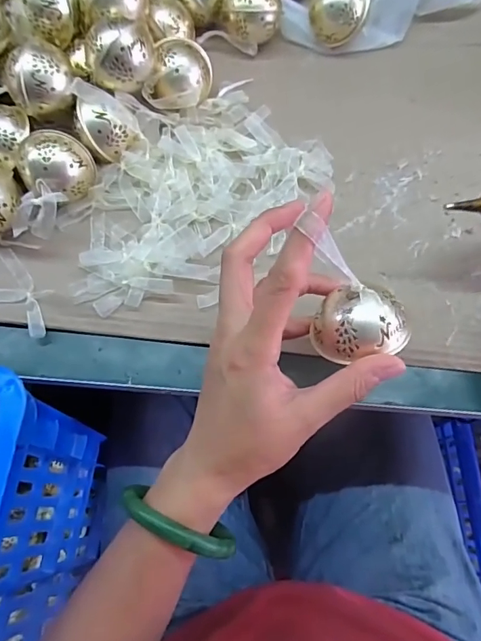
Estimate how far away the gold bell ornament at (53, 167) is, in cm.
37.9
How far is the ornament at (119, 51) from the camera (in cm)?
37.1
